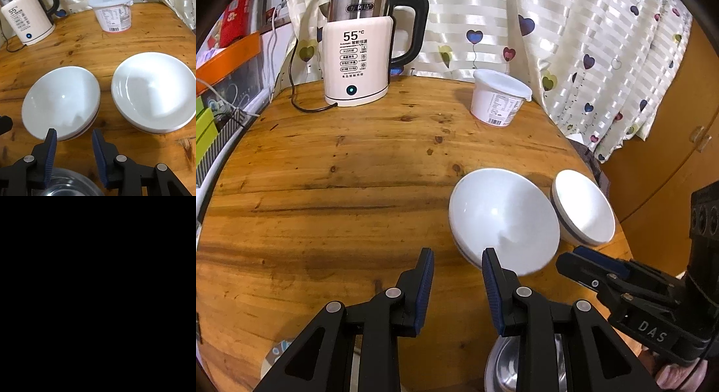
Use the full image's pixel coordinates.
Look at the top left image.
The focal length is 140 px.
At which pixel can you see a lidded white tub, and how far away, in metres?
(113, 12), 0.273 metres

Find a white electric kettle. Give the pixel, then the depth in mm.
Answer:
(30, 14), 335 mm

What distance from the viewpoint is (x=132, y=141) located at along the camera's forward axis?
18.0cm

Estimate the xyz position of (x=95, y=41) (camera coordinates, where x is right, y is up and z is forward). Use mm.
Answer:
(-1, 142, 327)

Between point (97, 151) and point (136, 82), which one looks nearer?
point (97, 151)

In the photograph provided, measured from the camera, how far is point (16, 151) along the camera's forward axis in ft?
0.665

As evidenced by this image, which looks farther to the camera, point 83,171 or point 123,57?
point 123,57

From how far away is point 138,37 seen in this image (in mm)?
302

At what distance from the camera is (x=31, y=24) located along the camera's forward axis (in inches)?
14.16

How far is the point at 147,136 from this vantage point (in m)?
0.178

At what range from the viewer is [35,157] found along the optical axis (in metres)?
0.077

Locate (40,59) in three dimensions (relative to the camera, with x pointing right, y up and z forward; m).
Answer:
(-0.156, 0.109, 0.343)

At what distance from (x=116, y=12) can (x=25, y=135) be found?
0.327 metres

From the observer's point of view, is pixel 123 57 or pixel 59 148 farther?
pixel 123 57

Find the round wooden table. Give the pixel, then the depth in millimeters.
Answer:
(173, 159), 151 millimeters

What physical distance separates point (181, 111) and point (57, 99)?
0.576 feet

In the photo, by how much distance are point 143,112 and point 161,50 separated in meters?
0.171

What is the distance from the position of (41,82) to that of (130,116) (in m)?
0.140

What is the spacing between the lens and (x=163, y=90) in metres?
0.184

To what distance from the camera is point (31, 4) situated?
317 mm
